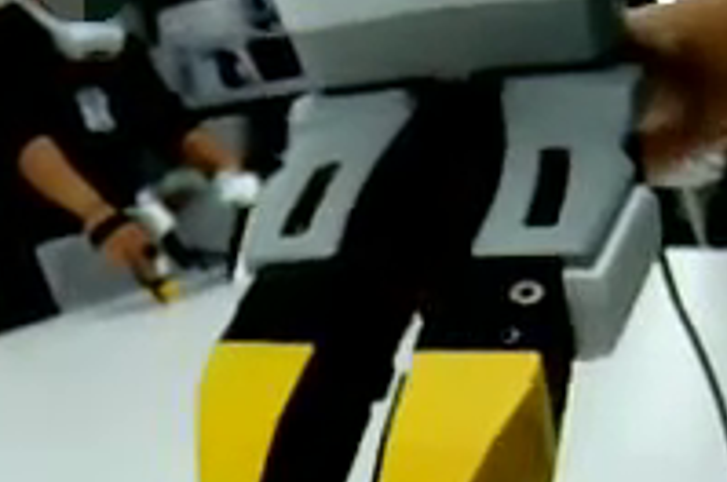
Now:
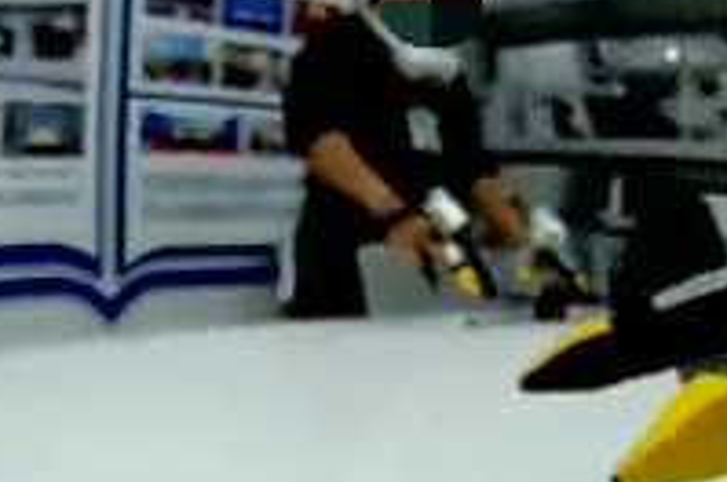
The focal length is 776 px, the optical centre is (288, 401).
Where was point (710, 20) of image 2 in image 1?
out of view
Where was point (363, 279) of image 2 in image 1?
[47, 272]
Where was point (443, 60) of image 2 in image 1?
[106, 33]
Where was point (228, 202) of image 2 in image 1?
out of view
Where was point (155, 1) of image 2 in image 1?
out of view
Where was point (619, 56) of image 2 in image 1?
out of view
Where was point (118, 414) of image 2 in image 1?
out of view
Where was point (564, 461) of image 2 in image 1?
hidden
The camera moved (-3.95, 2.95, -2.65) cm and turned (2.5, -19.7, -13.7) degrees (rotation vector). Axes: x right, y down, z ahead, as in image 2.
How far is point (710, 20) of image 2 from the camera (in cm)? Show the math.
In image 1: out of view, so can't triangulate
Estimated depth: about 219.6 cm
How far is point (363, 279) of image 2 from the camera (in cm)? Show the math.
In image 1: (47, 272)
Lens distortion: too large to triangulate
Estimated depth: about 154.6 cm
